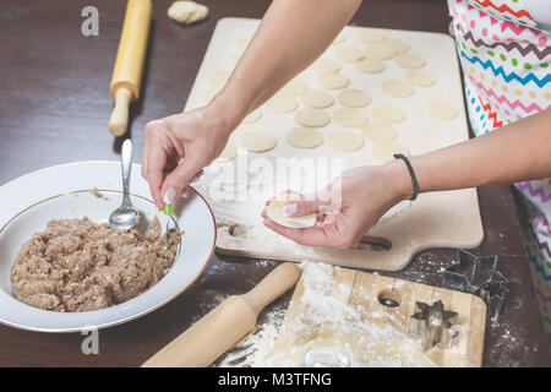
point (x=514, y=336) depth from viewpoint (m): 1.036
distance the metal spoon near (x=126, y=206) to the black beaded bracelet near (x=412, y=174) (m): 0.376
measured distance the wooden rolling pin near (x=224, y=324) to the cut dough round near (x=283, y=217) (m): 0.187
point (x=514, y=336) to the metal cookie cutter near (x=478, y=281) dist (m): 0.095
measured depth of the cut dough round near (x=283, y=217) (m): 1.111
